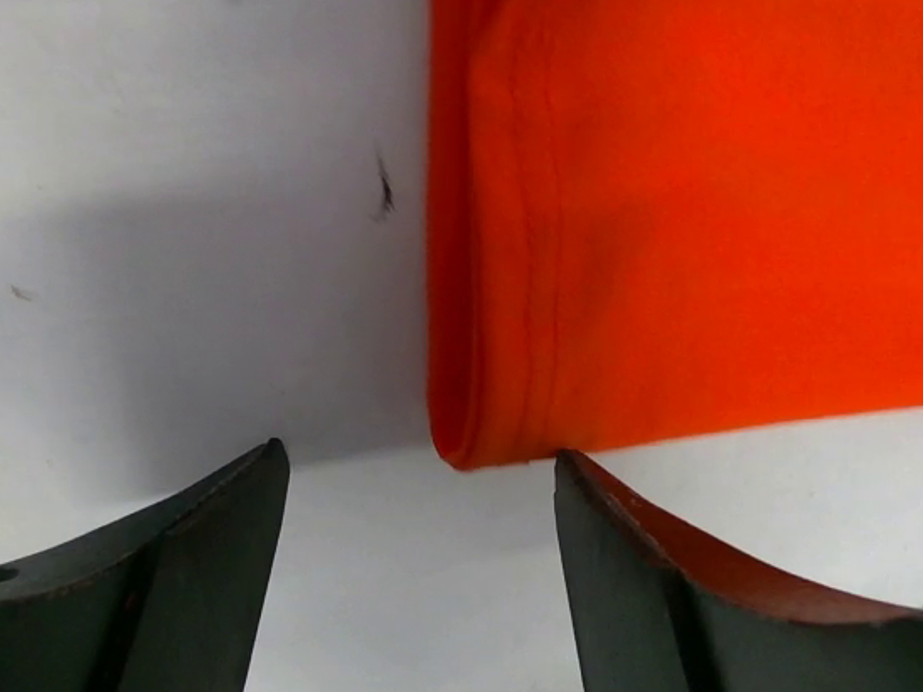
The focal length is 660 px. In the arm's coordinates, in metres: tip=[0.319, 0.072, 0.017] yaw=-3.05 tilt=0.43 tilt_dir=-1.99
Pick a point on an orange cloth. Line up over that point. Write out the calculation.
Orange cloth: at (706, 186)
Spot straight below the gripper: (411, 441)
Gap right in the picture ≈ 0.062 m
Gap up in the picture ≈ 0.059 m
Picture right, in the arm's axes = (cos(yaw), sin(yaw)) = (cos(-3.05), sin(-3.05)) = (-0.996, -0.091)
Picture up, in the arm's axes = (-sin(yaw), cos(yaw)) = (0.091, -0.996)
Move = gap right × picture right + gap up × picture up = 0.062 × (-0.996, -0.091) + 0.059 × (0.091, -0.996) = (-0.056, -0.064) m
New position = tip + move = (0.319, 0.072) + (-0.056, -0.064) = (0.263, 0.008) m
Distance to move = √((-0.056)² + (-0.064)²) = 0.085 m
Lined up before moving (within 0.02 m)? 0.085 ≥ 0.02, so no
